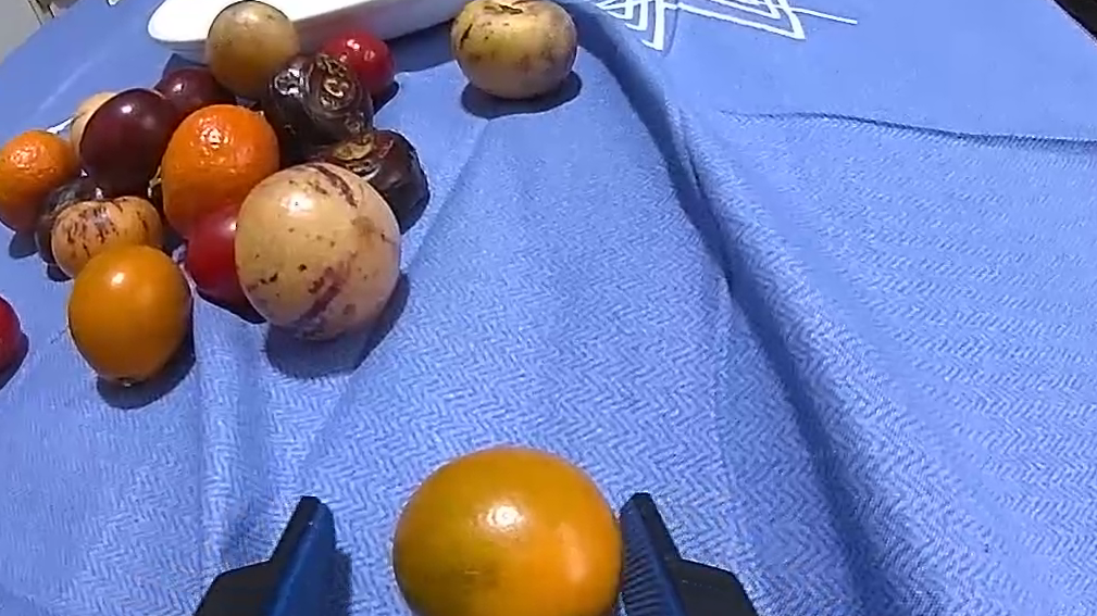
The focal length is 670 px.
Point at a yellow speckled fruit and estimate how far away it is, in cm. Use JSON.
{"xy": [507, 550], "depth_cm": 9.4}
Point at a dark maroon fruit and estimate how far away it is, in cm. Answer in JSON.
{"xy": [126, 138], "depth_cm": 19.5}
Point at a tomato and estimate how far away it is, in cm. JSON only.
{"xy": [362, 54], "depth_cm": 24.1}
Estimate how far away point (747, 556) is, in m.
0.115
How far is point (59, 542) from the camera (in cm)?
14.5
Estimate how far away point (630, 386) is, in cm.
14.6
